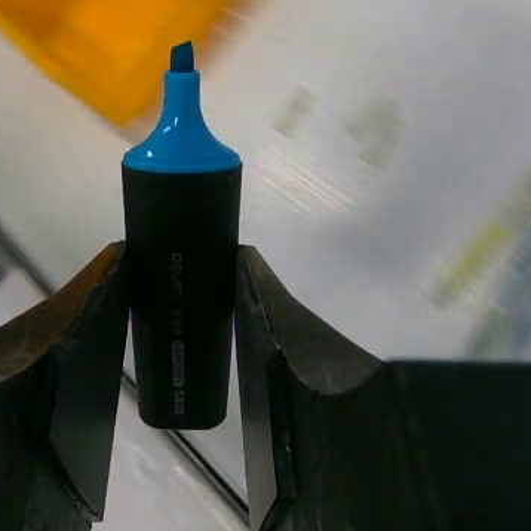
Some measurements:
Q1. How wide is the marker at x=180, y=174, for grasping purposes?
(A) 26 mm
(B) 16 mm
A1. A

